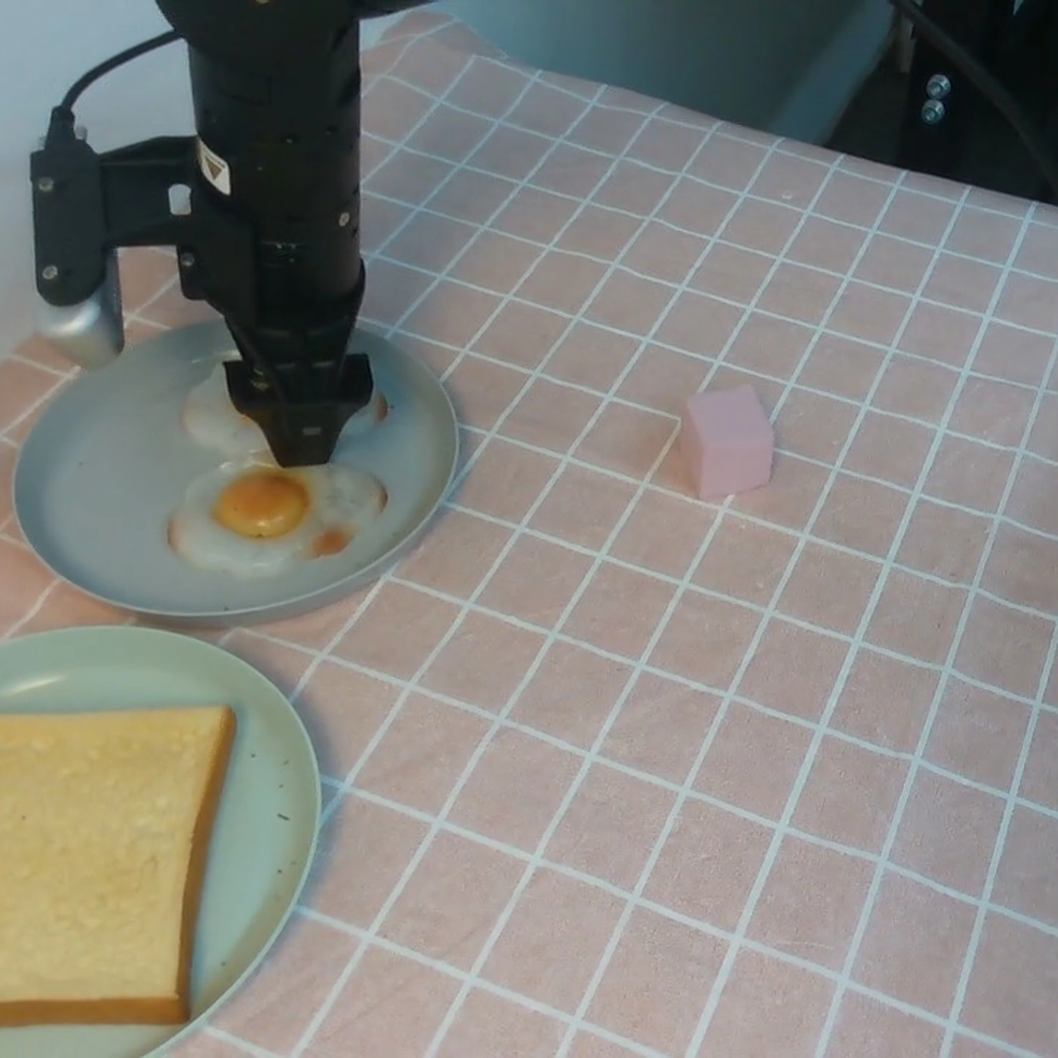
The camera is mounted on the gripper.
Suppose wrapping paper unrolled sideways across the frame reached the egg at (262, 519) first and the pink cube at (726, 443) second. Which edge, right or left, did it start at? left
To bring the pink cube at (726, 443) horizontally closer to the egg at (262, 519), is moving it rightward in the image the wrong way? yes
